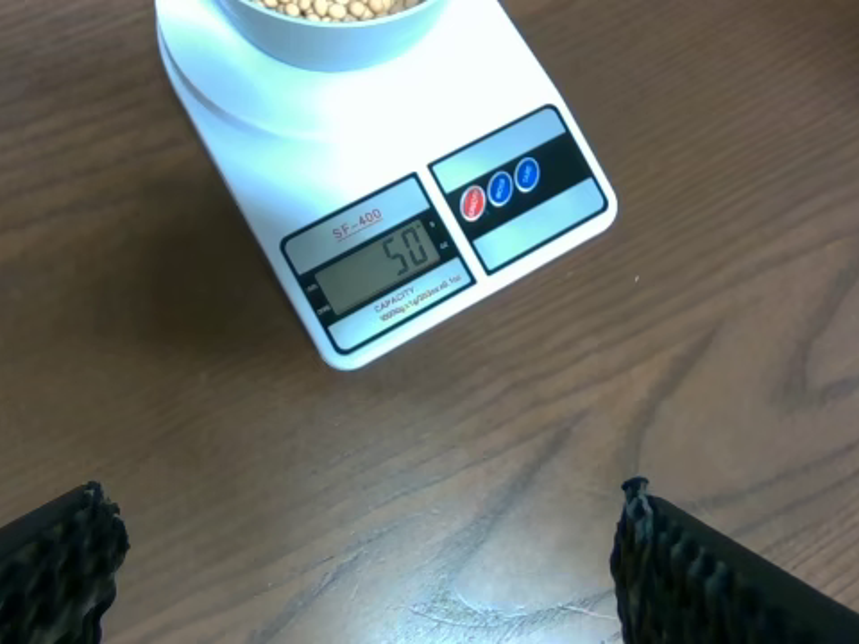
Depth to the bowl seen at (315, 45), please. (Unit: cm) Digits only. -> 20.8
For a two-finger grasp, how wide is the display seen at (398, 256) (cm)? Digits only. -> 2.0
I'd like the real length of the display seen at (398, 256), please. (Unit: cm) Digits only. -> 5.0
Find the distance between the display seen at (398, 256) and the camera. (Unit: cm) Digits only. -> 24.8
